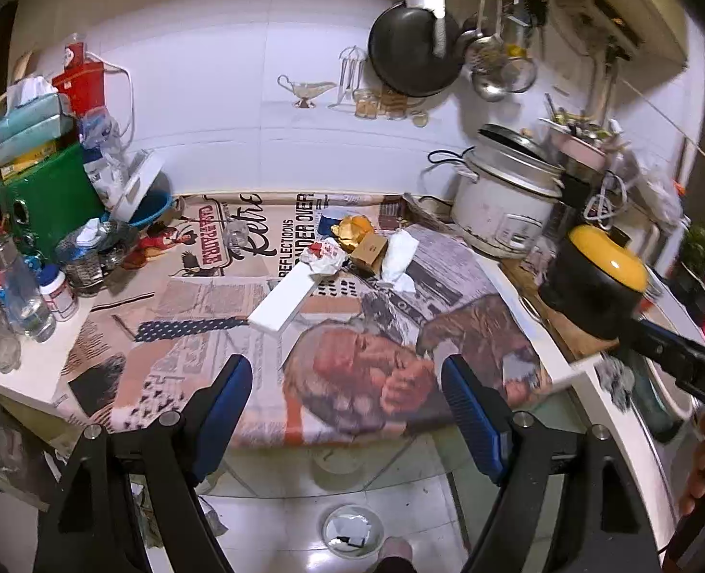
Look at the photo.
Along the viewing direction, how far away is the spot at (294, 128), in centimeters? Looks like 59.3cm.
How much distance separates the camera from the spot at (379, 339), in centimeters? It's roughly 42.0cm from the lens.
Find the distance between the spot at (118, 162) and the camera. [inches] 16.5in from the camera.
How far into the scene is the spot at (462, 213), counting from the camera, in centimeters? Around 64.7cm.
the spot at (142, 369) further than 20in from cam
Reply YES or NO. NO
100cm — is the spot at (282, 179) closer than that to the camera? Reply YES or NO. YES
